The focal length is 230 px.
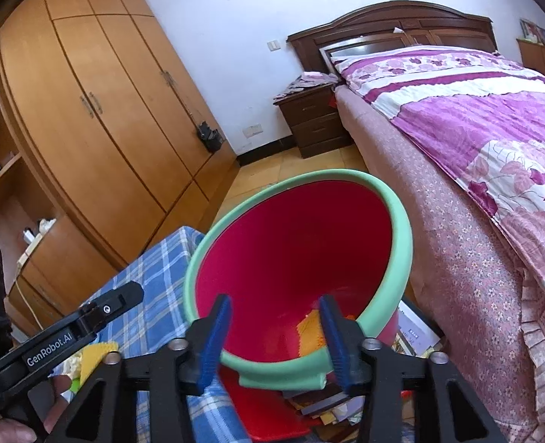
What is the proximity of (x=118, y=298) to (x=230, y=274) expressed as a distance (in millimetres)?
187

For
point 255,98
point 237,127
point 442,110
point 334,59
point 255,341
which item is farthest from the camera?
point 237,127

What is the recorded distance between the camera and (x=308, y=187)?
11.93 inches

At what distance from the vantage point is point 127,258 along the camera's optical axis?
0.905m

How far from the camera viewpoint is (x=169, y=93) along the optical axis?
4.682ft

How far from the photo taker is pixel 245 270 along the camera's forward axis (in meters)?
0.333

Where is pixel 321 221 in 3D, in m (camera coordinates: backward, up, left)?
(-0.326, 0.001, -0.069)

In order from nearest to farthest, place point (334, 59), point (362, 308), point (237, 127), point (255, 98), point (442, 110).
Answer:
point (362, 308), point (442, 110), point (334, 59), point (255, 98), point (237, 127)

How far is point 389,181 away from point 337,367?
24.35 inches

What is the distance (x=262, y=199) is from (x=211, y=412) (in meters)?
0.266

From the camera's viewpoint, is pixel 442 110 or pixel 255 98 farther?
pixel 255 98

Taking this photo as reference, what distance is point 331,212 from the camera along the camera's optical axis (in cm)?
30.7

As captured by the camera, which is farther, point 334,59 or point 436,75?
point 334,59

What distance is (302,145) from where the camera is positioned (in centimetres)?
174.8

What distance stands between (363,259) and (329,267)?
0.232ft

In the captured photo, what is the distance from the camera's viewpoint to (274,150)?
7.051ft

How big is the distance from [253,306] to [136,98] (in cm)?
142.7

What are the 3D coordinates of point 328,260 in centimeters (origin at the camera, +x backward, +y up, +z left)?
(-36.8, -6.3, -9.0)

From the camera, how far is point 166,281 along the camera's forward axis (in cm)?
32.6

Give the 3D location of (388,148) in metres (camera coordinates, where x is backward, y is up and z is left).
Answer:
(-0.576, 0.208, -0.320)

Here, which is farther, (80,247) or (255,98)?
(255,98)

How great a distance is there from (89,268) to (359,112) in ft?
4.418

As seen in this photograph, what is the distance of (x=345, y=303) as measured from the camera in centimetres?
38.1
